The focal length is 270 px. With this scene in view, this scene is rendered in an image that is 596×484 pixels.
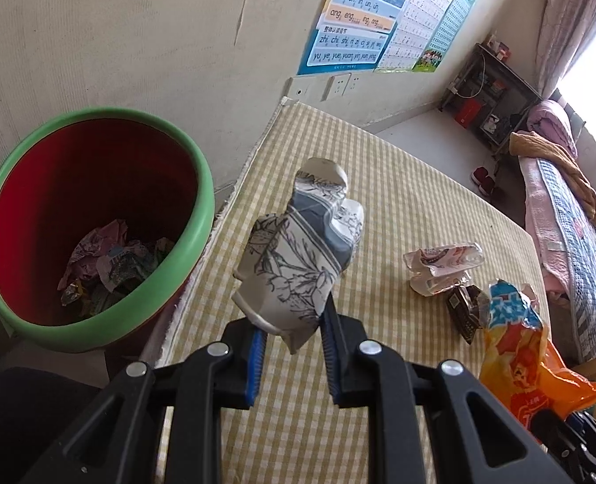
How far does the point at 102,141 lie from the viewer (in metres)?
0.24

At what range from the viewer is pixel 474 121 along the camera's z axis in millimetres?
1856

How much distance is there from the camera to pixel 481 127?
6.013ft

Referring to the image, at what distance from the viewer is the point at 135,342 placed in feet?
0.53

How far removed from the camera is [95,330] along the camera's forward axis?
12.5 centimetres

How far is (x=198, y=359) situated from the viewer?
74 mm

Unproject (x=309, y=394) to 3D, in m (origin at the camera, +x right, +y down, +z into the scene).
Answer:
(0.009, 0.111, 0.177)

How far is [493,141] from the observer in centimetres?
180.2

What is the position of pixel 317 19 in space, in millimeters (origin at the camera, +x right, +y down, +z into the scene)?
(43, -463, 427)

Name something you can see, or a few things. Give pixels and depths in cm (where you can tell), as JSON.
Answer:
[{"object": "bin", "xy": [31, 327]}, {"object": "pink-white wrapper", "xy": [443, 261], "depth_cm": 24.0}, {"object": "grey wrapper", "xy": [299, 261], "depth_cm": 9.6}]

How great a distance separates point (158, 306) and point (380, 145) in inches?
13.90

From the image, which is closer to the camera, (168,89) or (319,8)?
(168,89)

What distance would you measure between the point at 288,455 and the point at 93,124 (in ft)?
1.18

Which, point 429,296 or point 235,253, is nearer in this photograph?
point 235,253

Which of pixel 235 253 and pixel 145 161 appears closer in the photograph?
pixel 235 253

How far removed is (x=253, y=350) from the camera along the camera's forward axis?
0.270 ft

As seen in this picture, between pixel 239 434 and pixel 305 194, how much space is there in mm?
160

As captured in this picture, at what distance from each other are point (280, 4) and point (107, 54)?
305mm
